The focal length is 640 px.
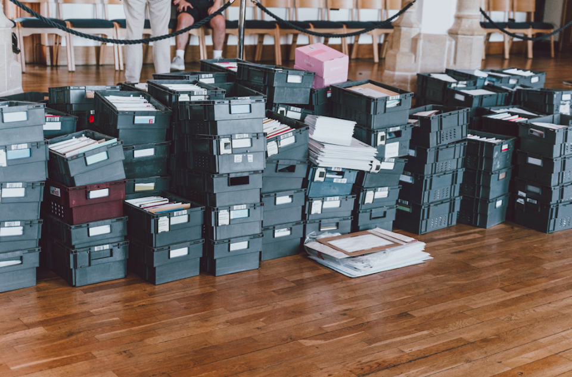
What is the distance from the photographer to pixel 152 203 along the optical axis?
149 inches

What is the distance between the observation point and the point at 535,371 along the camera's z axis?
2.81 metres

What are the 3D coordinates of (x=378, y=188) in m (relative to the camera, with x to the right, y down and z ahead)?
(0.64, 0.00, 4.46)

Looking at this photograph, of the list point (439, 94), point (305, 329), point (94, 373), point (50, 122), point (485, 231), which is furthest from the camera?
point (439, 94)

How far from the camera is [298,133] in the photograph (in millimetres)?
4047

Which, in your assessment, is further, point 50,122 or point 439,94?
point 439,94

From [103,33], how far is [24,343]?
6.08 meters

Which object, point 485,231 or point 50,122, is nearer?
point 50,122

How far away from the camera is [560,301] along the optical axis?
360cm

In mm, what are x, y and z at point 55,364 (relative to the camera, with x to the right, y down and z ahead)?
(-973, 741, 2703)

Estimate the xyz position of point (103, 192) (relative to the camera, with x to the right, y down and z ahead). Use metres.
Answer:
(-1.01, 0.02, 3.56)

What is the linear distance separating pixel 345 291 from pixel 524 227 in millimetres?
2067

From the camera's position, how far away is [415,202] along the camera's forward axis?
4.71 meters

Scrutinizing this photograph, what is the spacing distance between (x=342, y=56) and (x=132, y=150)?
184 centimetres

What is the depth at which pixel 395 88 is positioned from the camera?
464cm

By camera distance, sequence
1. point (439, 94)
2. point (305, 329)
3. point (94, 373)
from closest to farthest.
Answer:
1. point (94, 373)
2. point (305, 329)
3. point (439, 94)

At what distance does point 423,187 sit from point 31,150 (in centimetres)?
267

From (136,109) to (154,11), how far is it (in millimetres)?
2724

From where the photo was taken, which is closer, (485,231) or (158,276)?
(158,276)

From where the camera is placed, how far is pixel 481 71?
6.75 meters

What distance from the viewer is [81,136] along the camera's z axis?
3855mm

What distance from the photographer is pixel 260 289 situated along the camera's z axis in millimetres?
3609

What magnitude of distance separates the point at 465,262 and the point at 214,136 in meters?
1.82
